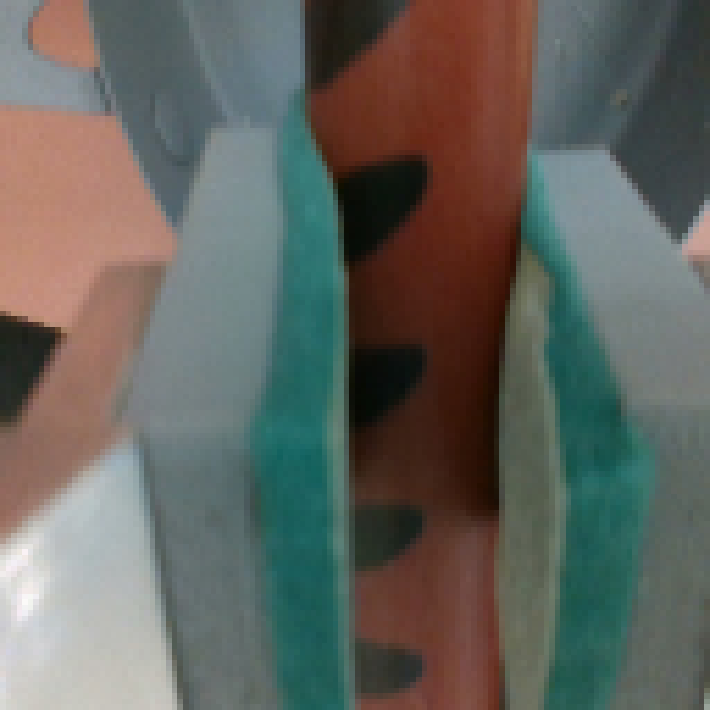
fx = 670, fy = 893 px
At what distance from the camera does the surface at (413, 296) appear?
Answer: Depth: 7.4 cm.
